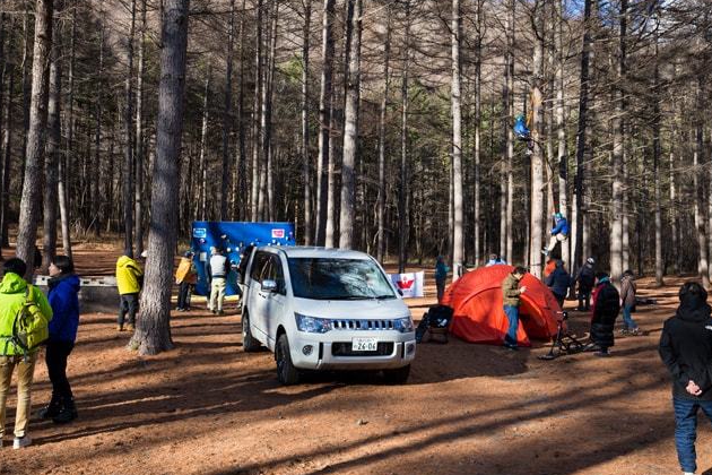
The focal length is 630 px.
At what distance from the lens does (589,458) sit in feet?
21.1

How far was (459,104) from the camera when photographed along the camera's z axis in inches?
761

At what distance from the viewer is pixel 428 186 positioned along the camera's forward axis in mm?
61509

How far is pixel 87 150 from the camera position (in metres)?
45.3

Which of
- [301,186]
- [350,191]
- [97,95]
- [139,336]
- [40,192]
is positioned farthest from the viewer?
[301,186]

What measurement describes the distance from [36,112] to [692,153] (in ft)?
108

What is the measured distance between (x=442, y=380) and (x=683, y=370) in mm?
4757

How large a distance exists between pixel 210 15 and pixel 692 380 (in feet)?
32.1

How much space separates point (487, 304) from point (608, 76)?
434 inches

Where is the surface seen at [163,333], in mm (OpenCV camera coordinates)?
(-3242, 1607, 10657)

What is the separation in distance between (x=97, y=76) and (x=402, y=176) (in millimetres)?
16241

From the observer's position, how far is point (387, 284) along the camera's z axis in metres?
9.90

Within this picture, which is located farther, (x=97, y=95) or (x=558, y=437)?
(x=97, y=95)

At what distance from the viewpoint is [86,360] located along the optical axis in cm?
1022

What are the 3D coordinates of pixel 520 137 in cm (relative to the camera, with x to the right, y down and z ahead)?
(479, -291, 1848)

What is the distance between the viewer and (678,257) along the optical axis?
49.3m

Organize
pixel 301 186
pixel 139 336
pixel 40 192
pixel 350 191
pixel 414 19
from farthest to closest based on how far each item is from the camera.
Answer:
pixel 301 186
pixel 414 19
pixel 350 191
pixel 40 192
pixel 139 336

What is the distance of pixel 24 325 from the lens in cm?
631

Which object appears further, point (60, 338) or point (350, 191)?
point (350, 191)

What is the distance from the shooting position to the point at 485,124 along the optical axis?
169ft

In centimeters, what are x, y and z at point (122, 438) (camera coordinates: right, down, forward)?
(-249, 214, 675)

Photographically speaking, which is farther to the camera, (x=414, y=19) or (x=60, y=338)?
(x=414, y=19)

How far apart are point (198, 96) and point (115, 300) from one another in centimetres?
2848
